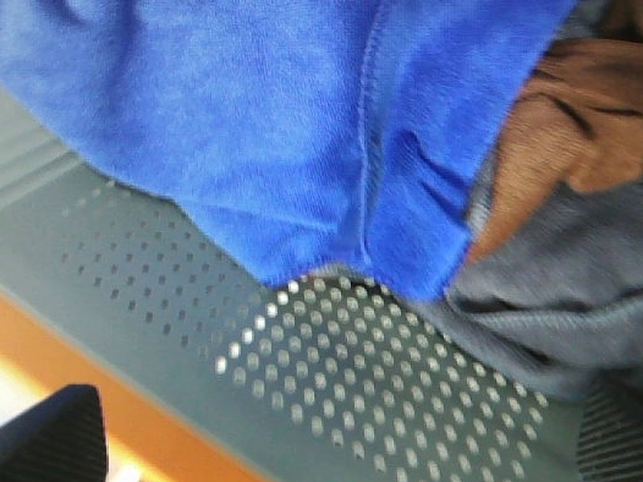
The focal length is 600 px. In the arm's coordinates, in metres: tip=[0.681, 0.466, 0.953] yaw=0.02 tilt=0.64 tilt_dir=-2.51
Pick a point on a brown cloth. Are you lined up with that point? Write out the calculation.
Brown cloth: pixel (614, 109)
Where the gripper would land, going straight down: (567, 111)
Offset right in the picture ≈ 0.015 m
Offset up in the picture ≈ 0.002 m
Picture right, in the arm's axes = (cos(yaw), sin(yaw)) = (cos(0.02), sin(0.02)) = (1.000, 0.020)
Picture up, in the arm's axes = (-sin(yaw), cos(yaw)) = (-0.020, 1.000)
Move = offset right × picture right + offset up × picture up = 0.015 × (1.000, 0.020) + 0.002 × (-0.020, 1.000) = (0.015, 0.002) m
New position = tip + move = (0.681, 0.466) + (0.015, 0.002) = (0.696, 0.468) m
Length of the move = √(0.015² + 0.002²) = 0.015 m
Lined up (within 0.02 m)? 0.015 < 0.02, so yes
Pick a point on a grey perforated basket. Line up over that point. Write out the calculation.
Grey perforated basket: pixel (369, 378)
Where the gripper would land, going straight down: (567, 111)
Offset right in the picture ≈ -0.043 m
Offset up in the picture ≈ -0.122 m
Picture right, in the arm's axes = (cos(yaw), sin(yaw)) = (cos(0.02), sin(0.02)) = (1.000, 0.020)
Picture up, in the arm's axes = (-sin(yaw), cos(yaw)) = (-0.020, 1.000)
Move = offset right × picture right + offset up × picture up = -0.043 × (1.000, 0.020) + (-0.122) × (-0.020, 1.000) = (-0.041, -0.123) m
New position = tip + move = (0.681, 0.466) + (-0.041, -0.123) = (0.640, 0.343) m
Length of the move = √((-0.041)² + (-0.123)²) = 0.130 m
Lined up before moving (within 0.02 m)? 0.130 ≥ 0.02, so no
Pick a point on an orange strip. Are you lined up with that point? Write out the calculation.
Orange strip: pixel (198, 471)
Where the gripper would land, going straight down: (567, 111)
Offset right in the picture ≈ -0.075 m
Offset up in the picture ≈ -0.115 m
Picture right, in the arm's axes = (cos(yaw), sin(yaw)) = (cos(0.02), sin(0.02)) = (1.000, 0.020)
Picture up, in the arm's axes = (-sin(yaw), cos(yaw)) = (-0.020, 1.000)
Move = offset right × picture right + offset up × picture up = -0.075 × (1.000, 0.020) + (-0.115) × (-0.020, 1.000) = (-0.073, -0.117) m
New position = tip + move = (0.681, 0.466) + (-0.073, -0.117) = (0.608, 0.349) m
Length of the move = √((-0.073)² + (-0.117)²) = 0.138 m
Lined up (within 0.02 m)? 0.138 ≥ 0.02, so no
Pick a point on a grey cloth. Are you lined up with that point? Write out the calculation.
Grey cloth: pixel (588, 294)
Where the gripper would land, going straight down: (567, 111)
Offset right in the picture ≈ 0.031 m
Offset up in the picture ≈ -0.060 m
Picture right, in the arm's axes = (cos(yaw), sin(yaw)) = (cos(0.02), sin(0.02)) = (1.000, 0.020)
Picture up, in the arm's axes = (-sin(yaw), cos(yaw)) = (-0.020, 1.000)
Move = offset right × picture right + offset up × picture up = 0.031 × (1.000, 0.020) + (-0.060) × (-0.020, 1.000) = (0.032, -0.059) m
New position = tip + move = (0.681, 0.466) + (0.032, -0.059) = (0.713, 0.407) m
Length of the move = √(0.032² + (-0.059)²) = 0.067 m
Lined up (within 0.02 m)? 0.067 ≥ 0.02, so no
